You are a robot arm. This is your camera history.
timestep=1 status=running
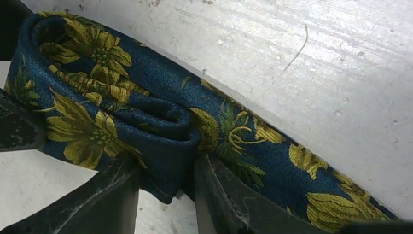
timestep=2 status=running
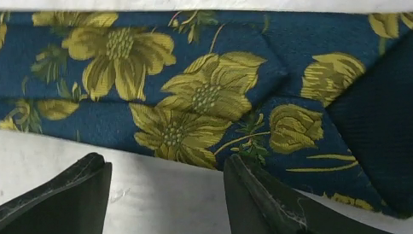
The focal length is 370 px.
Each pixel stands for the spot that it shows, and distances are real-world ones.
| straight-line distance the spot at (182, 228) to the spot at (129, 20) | 92 millimeters |
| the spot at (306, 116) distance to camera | 137 millimeters |
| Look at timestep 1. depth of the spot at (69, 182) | 188 millimeters |
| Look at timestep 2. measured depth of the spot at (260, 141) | 142 millimeters |
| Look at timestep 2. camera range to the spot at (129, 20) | 154 millimeters |
